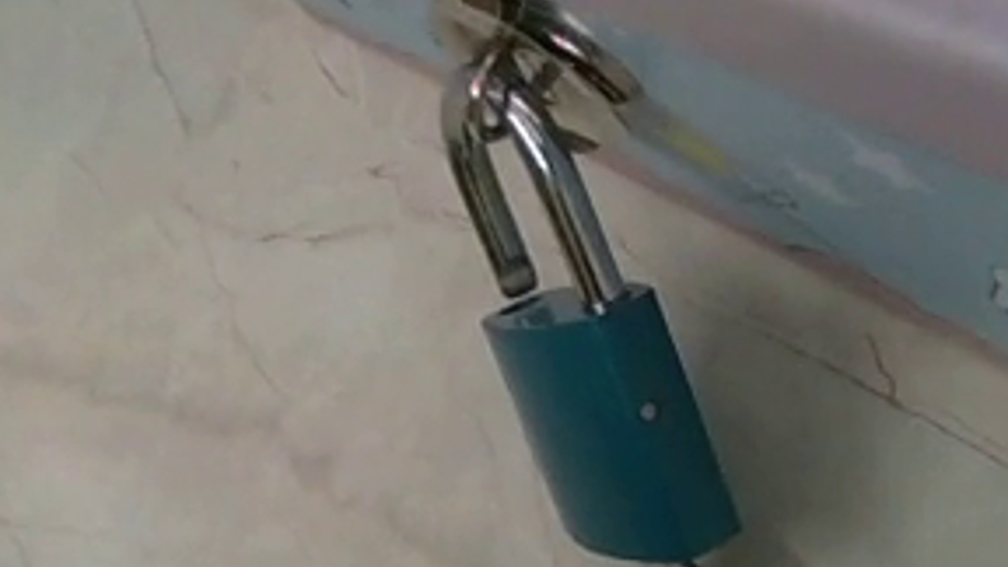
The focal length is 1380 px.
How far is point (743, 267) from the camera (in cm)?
15.2
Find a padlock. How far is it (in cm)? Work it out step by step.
Position in the image: (593, 362)
Endpoints: (474, 72), (668, 560)
Size in the image = √((668 − 474)² + (560 − 72)²) = 525 px
True size ≈ 4.8 cm
Distance from the camera = focal length × true size ÷ size in the image = 1380 × 4.8 ÷ 525 = 12.6 cm
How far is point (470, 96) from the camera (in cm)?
12.3
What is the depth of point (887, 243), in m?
0.119
